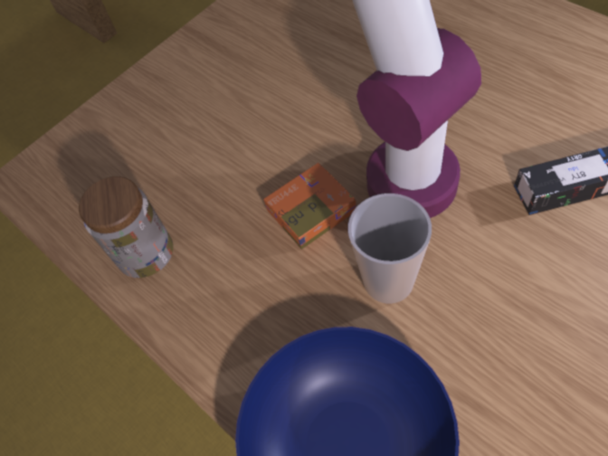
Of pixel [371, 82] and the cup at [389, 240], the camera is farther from the cup at [389, 240].
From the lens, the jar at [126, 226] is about 0.602 metres away.
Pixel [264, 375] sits 0.560 metres from the camera.
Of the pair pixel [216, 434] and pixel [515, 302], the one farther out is pixel [216, 434].
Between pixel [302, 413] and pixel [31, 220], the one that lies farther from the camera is pixel [31, 220].
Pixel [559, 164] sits 0.662 metres from the camera.
